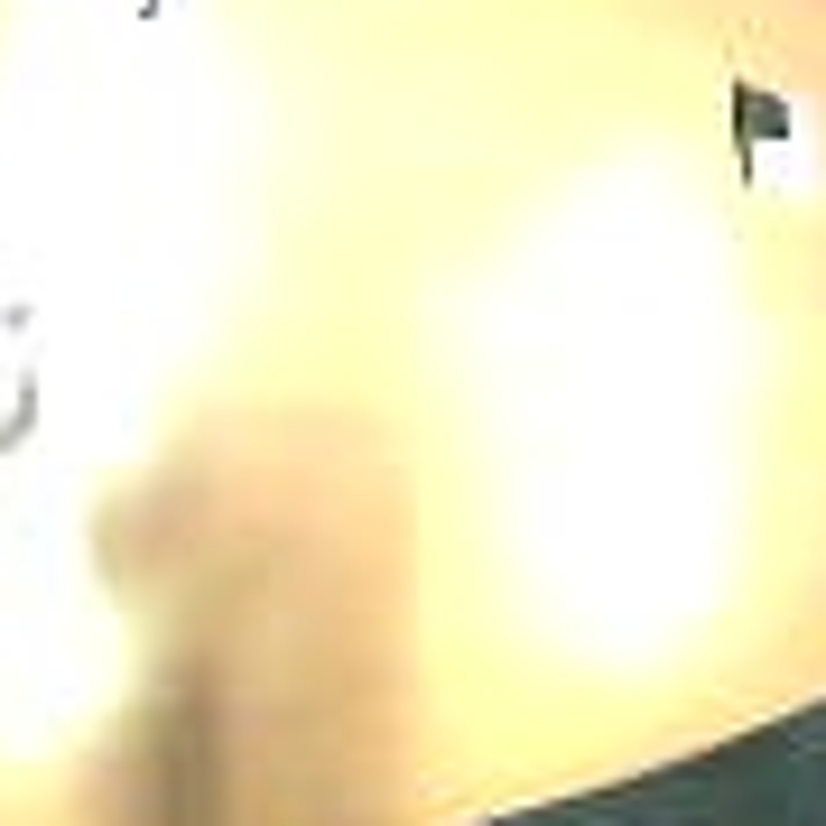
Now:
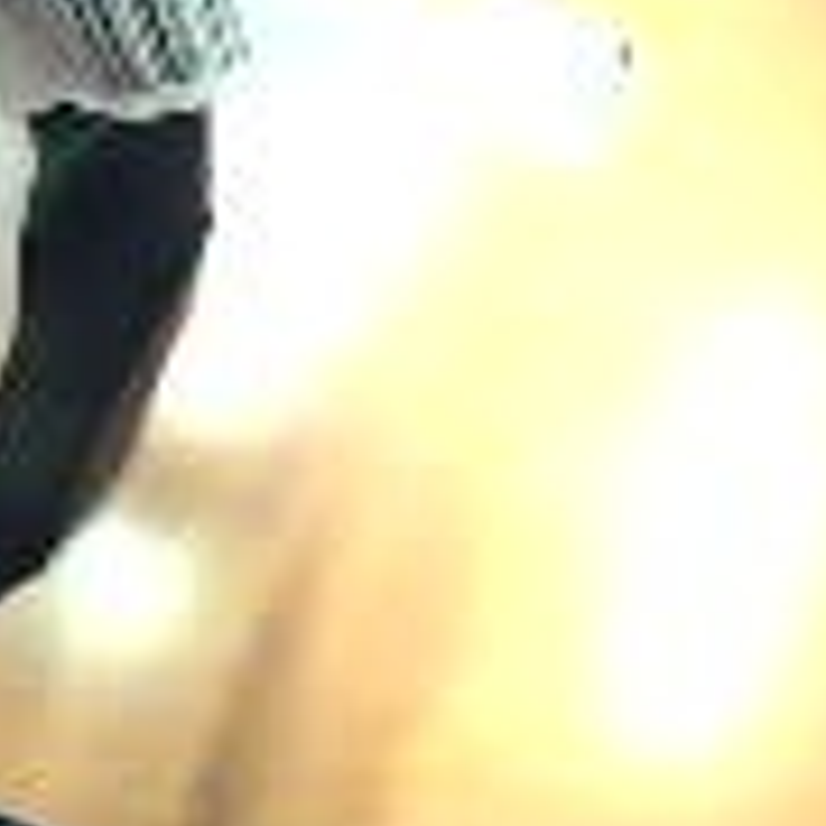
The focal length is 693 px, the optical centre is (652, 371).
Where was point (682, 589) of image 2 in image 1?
[406, 423]
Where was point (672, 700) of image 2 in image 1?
[440, 553]
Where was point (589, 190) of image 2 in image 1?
[176, 30]
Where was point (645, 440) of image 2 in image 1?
[305, 269]
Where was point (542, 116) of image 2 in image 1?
out of view
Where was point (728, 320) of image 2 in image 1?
[380, 117]
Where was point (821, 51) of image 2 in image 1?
out of view
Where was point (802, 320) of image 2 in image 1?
[481, 98]
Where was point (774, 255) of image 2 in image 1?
[426, 38]
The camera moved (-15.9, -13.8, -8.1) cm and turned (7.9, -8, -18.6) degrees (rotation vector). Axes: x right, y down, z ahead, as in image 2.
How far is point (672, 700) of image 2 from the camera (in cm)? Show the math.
Same point in image 1: (440, 553)
Lens distortion: too large to triangulate
Depth ~ 59.7 cm
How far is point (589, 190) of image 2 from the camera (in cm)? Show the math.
Same point in image 1: (176, 30)
Lens distortion: too large to triangulate
Depth ~ 61.0 cm
